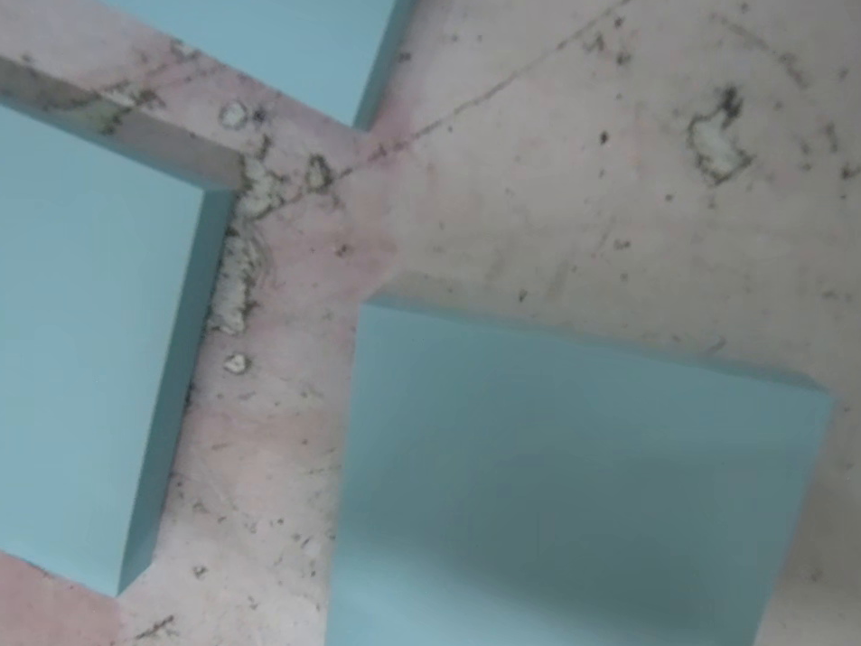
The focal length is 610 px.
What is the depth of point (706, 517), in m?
0.10
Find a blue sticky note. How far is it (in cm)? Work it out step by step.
Pixel: (573, 485)
Edge pixels: (340, 504), (771, 589)
Span in the image = sqrt((771 - 340)^2 + (589 - 504)^2) = 439 px
Actual span: about 7.6 cm
Distance from the camera = focal length * actual span / span in the image = 610 * 7.6 / 439 = 10.6 cm
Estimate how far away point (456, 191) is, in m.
0.10
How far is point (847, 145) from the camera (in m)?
0.10
